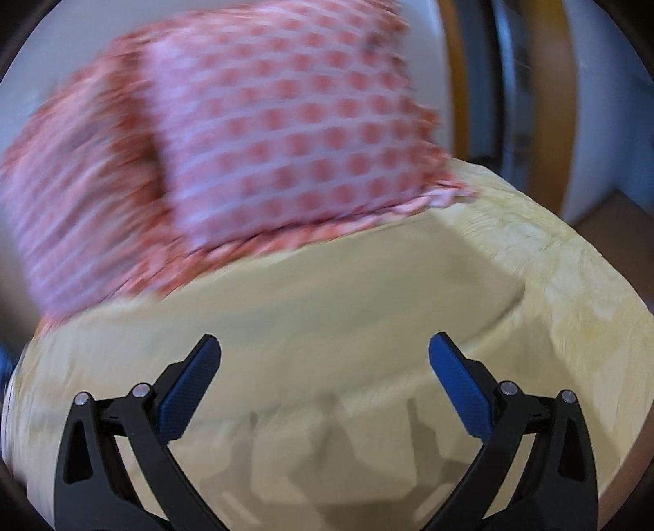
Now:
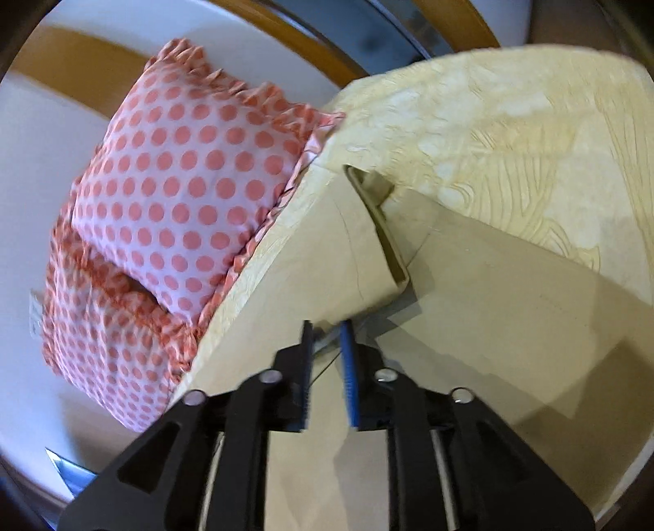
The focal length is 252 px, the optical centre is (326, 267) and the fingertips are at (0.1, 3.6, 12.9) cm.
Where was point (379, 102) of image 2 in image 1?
[512, 215]
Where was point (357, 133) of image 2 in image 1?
[489, 225]
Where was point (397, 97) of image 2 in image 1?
[530, 227]
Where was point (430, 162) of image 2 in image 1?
[549, 306]
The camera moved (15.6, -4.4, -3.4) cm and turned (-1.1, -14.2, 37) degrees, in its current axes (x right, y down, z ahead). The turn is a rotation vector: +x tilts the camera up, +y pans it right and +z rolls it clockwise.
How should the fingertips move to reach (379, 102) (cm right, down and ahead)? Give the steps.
In image 1: (512, 215)
Lens distortion: too large to triangulate
Estimated depth ~ 24.4 cm
Right of the camera ~ 6.2 cm
Down from the camera ~ -19.4 cm
From the fingertips = (right, down, depth) - fingertips = (6.2, -19.4, 24.4) - (0.1, 3.6, 12.9) = (6.1, -23.0, 11.5) cm
Between the fingers? no
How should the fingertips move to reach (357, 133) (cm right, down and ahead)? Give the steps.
In image 1: (489, 225)
Lens distortion: too large to triangulate
Estimated depth ~ 24.9 cm
Right of the camera ~ 3.5 cm
Down from the camera ~ -14.9 cm
From the fingertips = (right, down, depth) - fingertips = (3.5, -14.9, 24.9) - (0.1, 3.6, 12.9) = (3.4, -18.5, 12.0) cm
Between the fingers? no
